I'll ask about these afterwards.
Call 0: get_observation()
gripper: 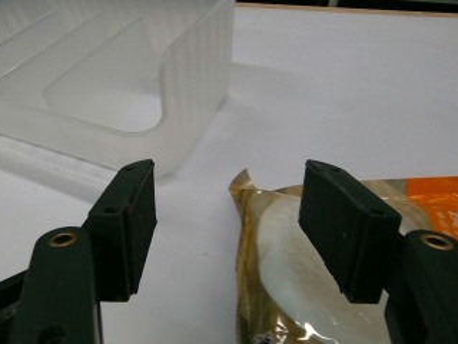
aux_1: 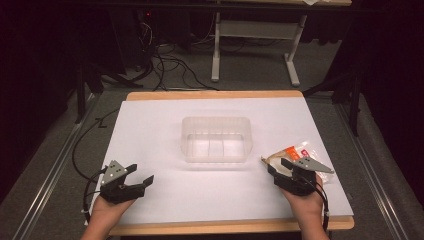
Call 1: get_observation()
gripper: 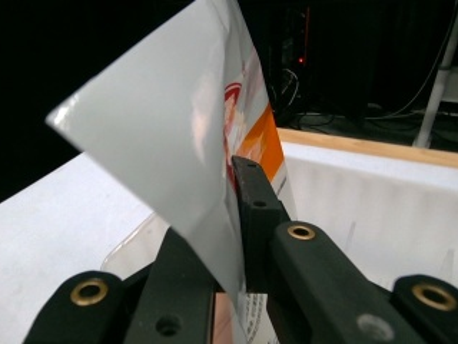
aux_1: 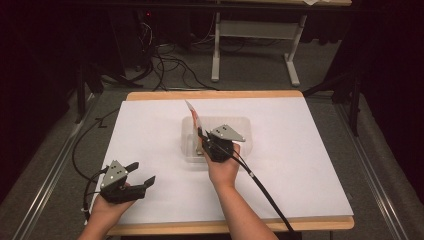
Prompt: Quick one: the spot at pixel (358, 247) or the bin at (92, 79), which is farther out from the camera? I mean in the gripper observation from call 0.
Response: the bin at (92, 79)

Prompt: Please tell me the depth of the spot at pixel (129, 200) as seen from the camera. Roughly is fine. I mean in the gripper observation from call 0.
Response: 75 millimetres

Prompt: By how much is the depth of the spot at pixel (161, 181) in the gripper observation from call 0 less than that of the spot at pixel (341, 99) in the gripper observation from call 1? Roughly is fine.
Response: 1430 millimetres

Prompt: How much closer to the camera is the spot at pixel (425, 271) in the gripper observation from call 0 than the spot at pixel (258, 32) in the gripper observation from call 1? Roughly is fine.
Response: 1293 millimetres

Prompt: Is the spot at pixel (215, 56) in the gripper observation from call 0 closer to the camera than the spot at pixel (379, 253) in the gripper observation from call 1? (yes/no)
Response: no

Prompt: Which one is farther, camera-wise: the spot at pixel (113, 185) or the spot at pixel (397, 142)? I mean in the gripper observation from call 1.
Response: the spot at pixel (397, 142)

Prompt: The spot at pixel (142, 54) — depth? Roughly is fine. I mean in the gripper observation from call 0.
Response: 279 millimetres

